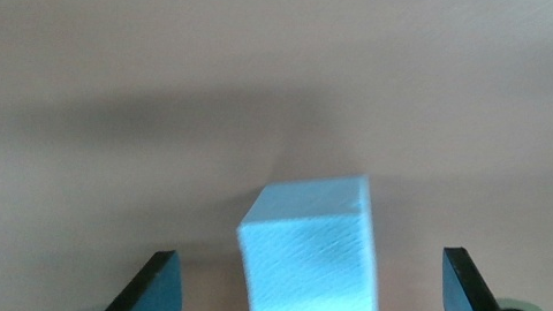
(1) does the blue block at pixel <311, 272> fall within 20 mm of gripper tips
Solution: no
